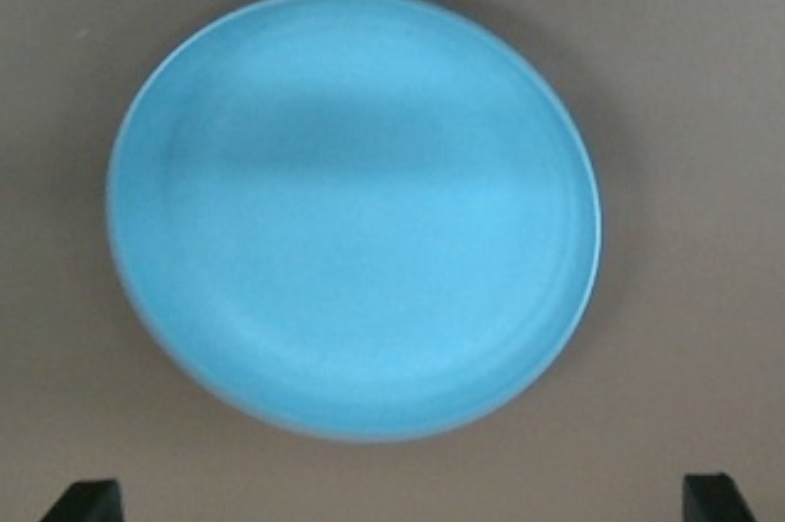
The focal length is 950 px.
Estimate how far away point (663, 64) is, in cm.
37.7
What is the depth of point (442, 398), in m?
0.42
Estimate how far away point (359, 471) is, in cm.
45.5
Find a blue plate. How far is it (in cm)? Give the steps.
Position in the image: (356, 202)
Edges: (109, 215), (597, 215)
Size in pixels = 597 − 109 = 488 px
Real size ≈ 20.4 cm
Distance from the camera = focal length × real size / size in pixels = 950 × 20.4 / 488 = 39.7 cm
